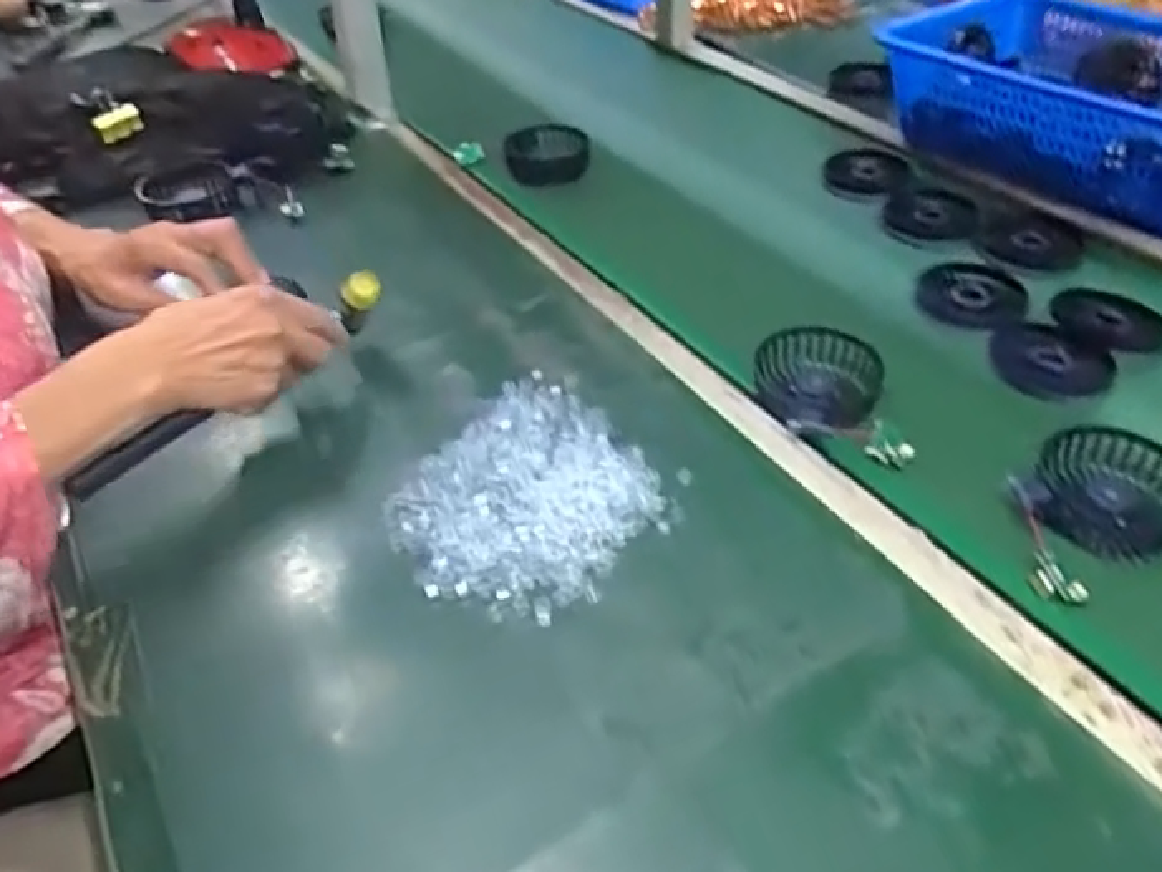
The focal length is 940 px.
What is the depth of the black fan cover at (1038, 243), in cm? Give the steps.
Edge pixels: (986, 226), (1079, 261)
Actual span ≈ 8.9 cm
Span in pixels = sqrt((1079 - 986)^2 + (261 - 226)^2) = 99 px
Distance = focal length * actual span / span in pixels = 940 * 8.9 / 99 = 84.5 cm
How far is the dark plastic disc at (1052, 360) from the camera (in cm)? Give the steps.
Edge pixels: (990, 336), (1105, 392)
Actual span ≈ 9.7 cm
Span in pixels = sqrt((1105 - 990)^2 + (392 - 336)^2) = 128 px
Distance = focal length * actual span / span in pixels = 940 * 9.7 / 128 = 71.2 cm
